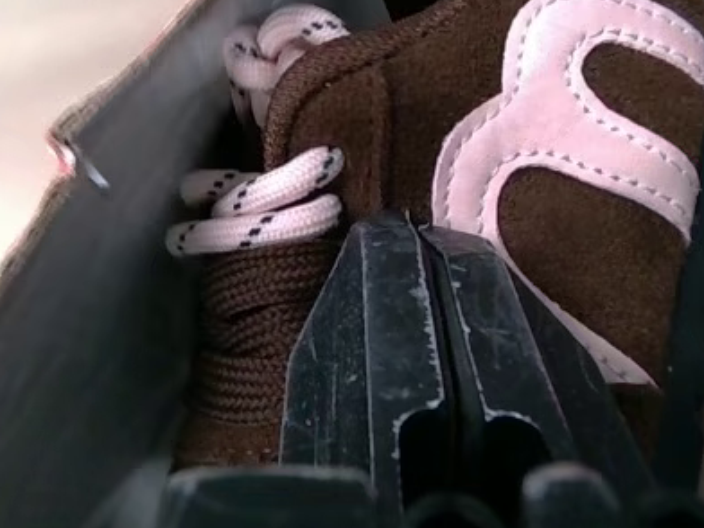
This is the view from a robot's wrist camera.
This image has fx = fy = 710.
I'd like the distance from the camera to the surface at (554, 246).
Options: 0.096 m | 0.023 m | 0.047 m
0.096 m
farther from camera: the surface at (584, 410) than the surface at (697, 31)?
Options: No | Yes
No
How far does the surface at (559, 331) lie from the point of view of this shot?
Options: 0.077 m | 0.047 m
0.077 m
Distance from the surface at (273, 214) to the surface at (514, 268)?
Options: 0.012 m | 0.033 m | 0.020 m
0.033 m
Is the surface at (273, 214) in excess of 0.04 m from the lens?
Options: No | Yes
Yes
